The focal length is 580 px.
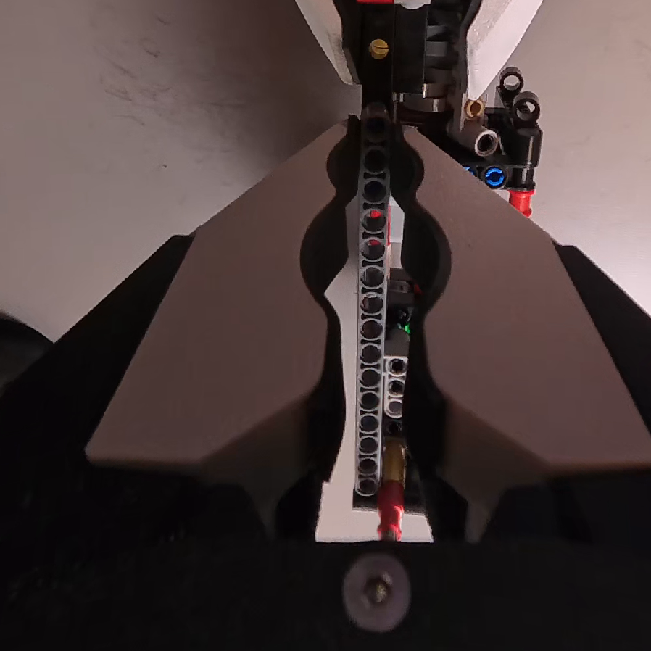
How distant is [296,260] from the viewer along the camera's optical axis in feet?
0.300

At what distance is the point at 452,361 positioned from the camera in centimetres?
7.7

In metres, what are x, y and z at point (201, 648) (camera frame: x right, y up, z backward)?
(-0.009, -0.024, -0.055)

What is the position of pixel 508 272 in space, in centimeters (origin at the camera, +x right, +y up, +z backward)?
(2.8, 0.9, -8.7)

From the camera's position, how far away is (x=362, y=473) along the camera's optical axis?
0.194 m

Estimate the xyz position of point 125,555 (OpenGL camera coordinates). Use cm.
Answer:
(-1.8, -2.0, -6.4)

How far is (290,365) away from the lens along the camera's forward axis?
0.256 feet

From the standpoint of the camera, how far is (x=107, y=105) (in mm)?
258

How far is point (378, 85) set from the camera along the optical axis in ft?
0.455

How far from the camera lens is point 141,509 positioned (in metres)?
0.067

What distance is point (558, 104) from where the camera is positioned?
0.211m

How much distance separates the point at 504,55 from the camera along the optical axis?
123mm
